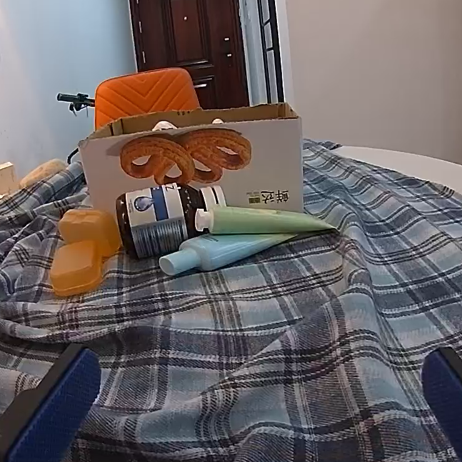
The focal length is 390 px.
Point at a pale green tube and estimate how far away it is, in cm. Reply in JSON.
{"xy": [222, 218], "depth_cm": 28.8}
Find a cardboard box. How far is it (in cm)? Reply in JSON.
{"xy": [251, 156], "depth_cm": 33.6}
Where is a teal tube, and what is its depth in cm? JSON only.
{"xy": [209, 252], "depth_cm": 27.2}
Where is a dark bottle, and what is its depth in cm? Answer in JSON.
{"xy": [157, 218], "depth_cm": 29.0}
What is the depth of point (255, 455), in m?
0.128
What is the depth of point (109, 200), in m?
0.352
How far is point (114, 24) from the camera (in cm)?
296.3
